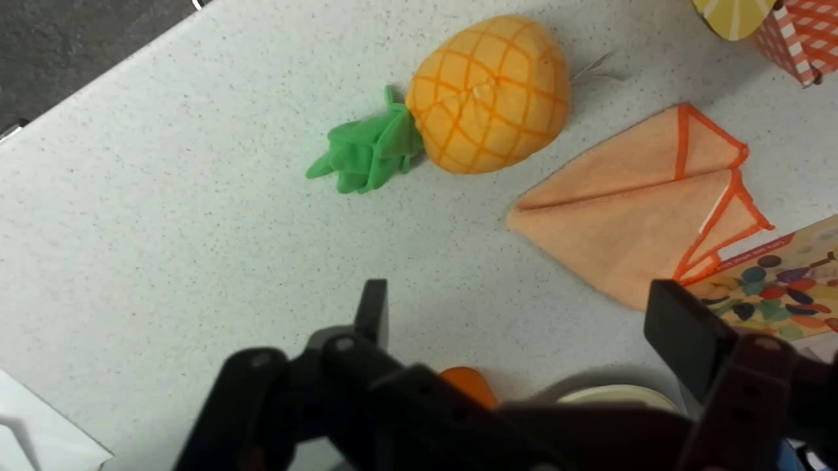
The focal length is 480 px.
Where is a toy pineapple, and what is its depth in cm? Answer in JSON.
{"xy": [484, 110], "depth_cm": 27.0}
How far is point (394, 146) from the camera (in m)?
0.32
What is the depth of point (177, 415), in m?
0.44
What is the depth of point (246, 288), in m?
0.39
